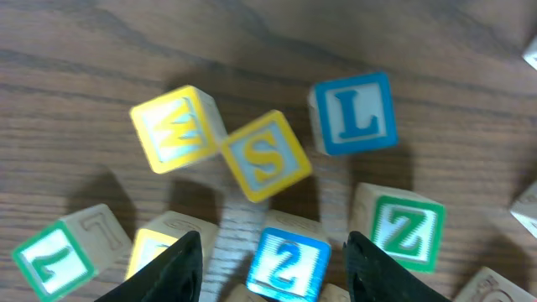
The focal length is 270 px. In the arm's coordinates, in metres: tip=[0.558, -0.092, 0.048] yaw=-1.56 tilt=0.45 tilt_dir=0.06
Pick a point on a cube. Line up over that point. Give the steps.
Cube: pixel (176, 120)
Spot straight below the gripper: (269, 230)
Offset right in the image ≈ -0.040 m
Offset up in the image ≈ 0.046 m
Image right, in the arm's axes = (cos(yaw), sin(yaw)) = (cos(-1.56), sin(-1.56)) = (0.011, -1.000)
Image up, in the arm's axes = (-sin(yaw), cos(yaw)) = (1.000, 0.011)
Move = offset right × image right + offset up × image up = -0.040 × (0.011, -1.000) + 0.046 × (1.000, 0.011) = (0.046, 0.041) m
New position = tip + move = (0.558, -0.092) + (0.046, 0.041) = (0.604, -0.051) m
Length of the move = √(0.046² + 0.041²) = 0.062 m
Already lined up (within 0.02 m)? 0.062 ≥ 0.02, so no
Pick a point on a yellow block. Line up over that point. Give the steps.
Yellow block: pixel (263, 154)
Spot straight below the gripper: (269, 230)
Offset right in the image ≈ -0.002 m
Offset up in the image ≈ 0.032 m
Image right, in the arm's axes = (cos(yaw), sin(yaw)) = (cos(-1.56), sin(-1.56)) = (0.011, -1.000)
Image up, in the arm's axes = (-sin(yaw), cos(yaw)) = (1.000, 0.011)
Move = offset right × image right + offset up × image up = -0.002 × (0.011, -1.000) + 0.032 × (1.000, 0.011) = (0.032, 0.002) m
New position = tip + move = (0.558, -0.092) + (0.032, 0.002) = (0.590, -0.090) m
Length of the move = √(0.032² + 0.002²) = 0.032 m
Already lined up (within 0.02 m)? 0.032 ≥ 0.02, so no
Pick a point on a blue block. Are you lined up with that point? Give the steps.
Blue block: pixel (351, 104)
Spot straight below the gripper: (269, 230)
Offset right in the image ≈ 0.034 m
Offset up in the image ≈ 0.054 m
Image right, in the arm's axes = (cos(yaw), sin(yaw)) = (cos(-1.56), sin(-1.56)) = (0.011, -1.000)
Image up, in the arm's axes = (-sin(yaw), cos(yaw)) = (1.000, 0.011)
Move = offset right × image right + offset up × image up = 0.034 × (0.011, -1.000) + 0.054 × (1.000, 0.011) = (0.054, -0.033) m
New position = tip + move = (0.558, -0.092) + (0.054, -0.033) = (0.612, -0.125) m
Length of the move = √(0.054² + (-0.033)²) = 0.063 m
Lined up (within 0.02 m)? 0.063 ≥ 0.02, so no
